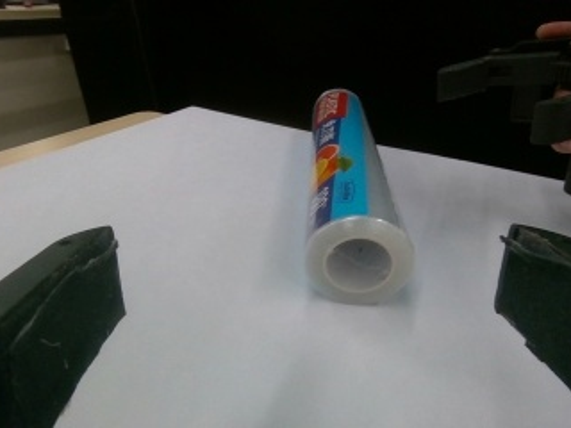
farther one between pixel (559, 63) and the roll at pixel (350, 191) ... pixel (559, 63)
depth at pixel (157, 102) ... 46.0 inches
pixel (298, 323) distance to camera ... 8.3 inches
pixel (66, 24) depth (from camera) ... 45.7 inches
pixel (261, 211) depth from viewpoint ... 12.5 inches
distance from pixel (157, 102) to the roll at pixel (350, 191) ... 42.8 inches
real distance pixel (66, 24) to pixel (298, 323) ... 52.6 inches
